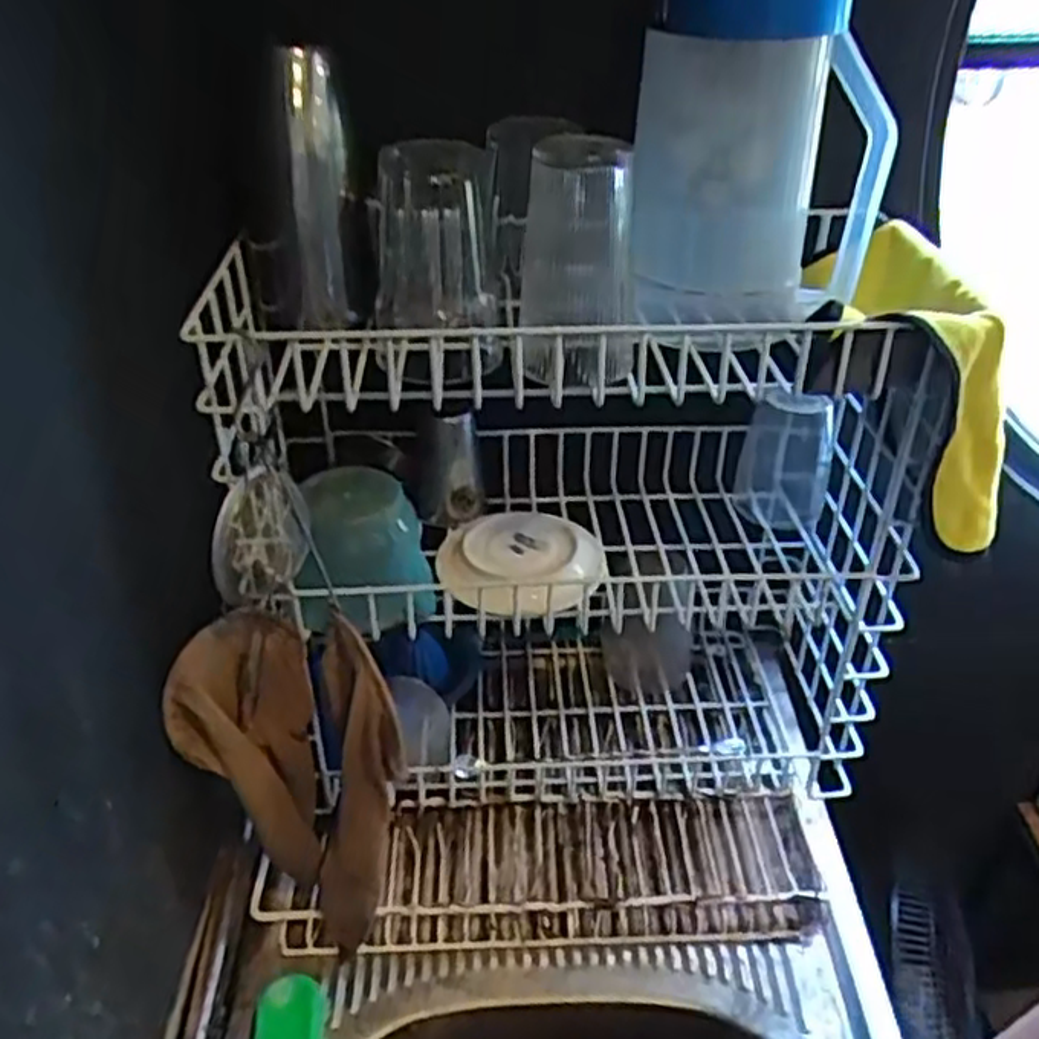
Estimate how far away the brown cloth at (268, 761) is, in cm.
66.9
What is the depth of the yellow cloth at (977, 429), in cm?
66.4
